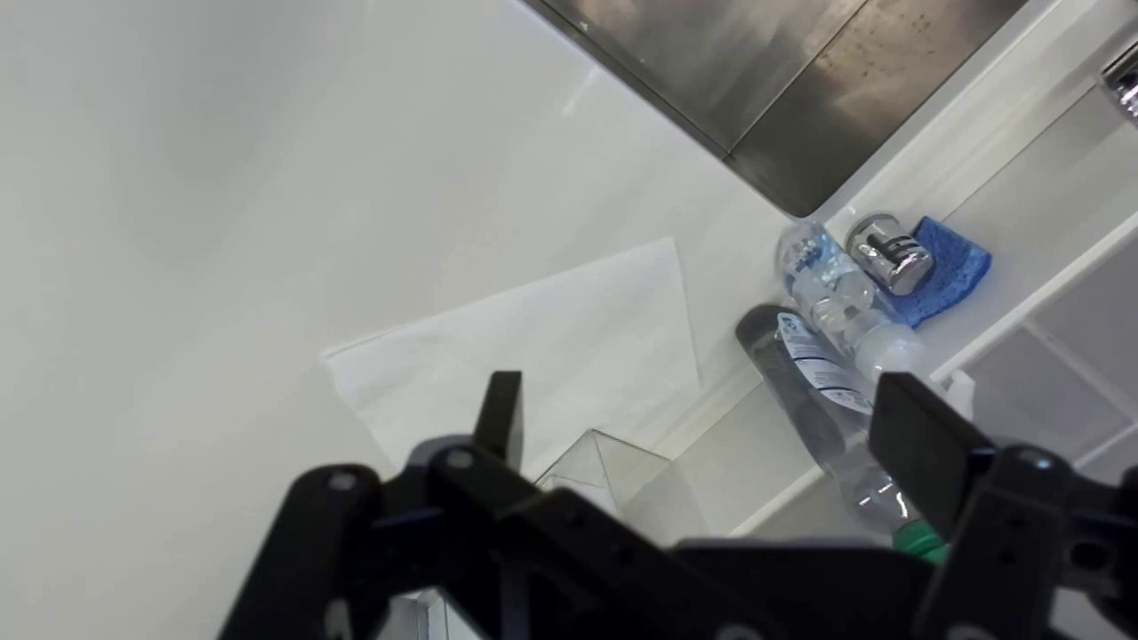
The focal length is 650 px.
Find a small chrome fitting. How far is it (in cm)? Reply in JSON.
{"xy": [889, 253], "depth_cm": 49.5}
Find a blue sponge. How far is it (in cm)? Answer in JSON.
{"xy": [960, 261], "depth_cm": 49.0}
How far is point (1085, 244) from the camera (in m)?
0.451
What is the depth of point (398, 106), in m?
0.383
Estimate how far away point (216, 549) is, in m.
0.595
